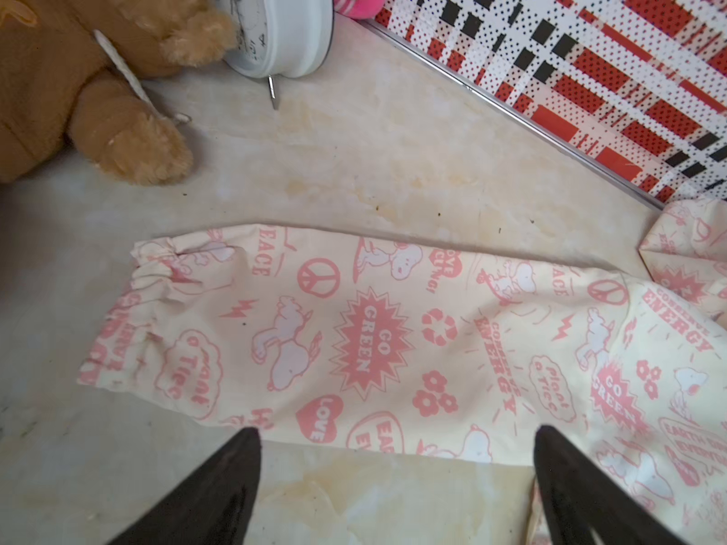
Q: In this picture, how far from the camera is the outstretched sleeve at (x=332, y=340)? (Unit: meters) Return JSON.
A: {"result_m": 0.220}
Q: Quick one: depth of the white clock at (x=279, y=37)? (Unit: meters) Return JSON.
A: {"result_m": 0.229}
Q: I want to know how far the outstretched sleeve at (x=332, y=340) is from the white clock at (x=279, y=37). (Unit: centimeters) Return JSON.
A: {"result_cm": 20.9}
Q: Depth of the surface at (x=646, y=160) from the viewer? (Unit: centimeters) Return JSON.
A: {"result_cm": 40.4}
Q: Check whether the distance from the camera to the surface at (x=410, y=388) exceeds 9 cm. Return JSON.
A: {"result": true}
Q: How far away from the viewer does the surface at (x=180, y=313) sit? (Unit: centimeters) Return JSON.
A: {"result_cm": 20.8}
